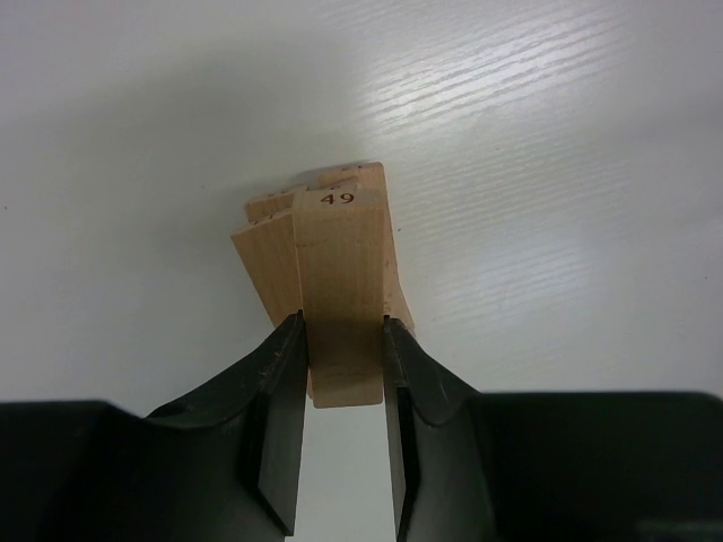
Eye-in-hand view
pixel (46, 33) z-depth ... 17 centimetres
measured distance pixel (575, 77) to the top wood block at (342, 255) ... 14 centimetres
extra depth of pixel (426, 313) over the top wood block at (342, 255) ... 9 centimetres
pixel (181, 252) distance from viewpoint ... 20 centimetres
range pixel (46, 33) to pixel (468, 33) ... 16 centimetres
pixel (575, 77) depth ... 18 centimetres
distance from camera to pixel (64, 119) ... 18 centimetres
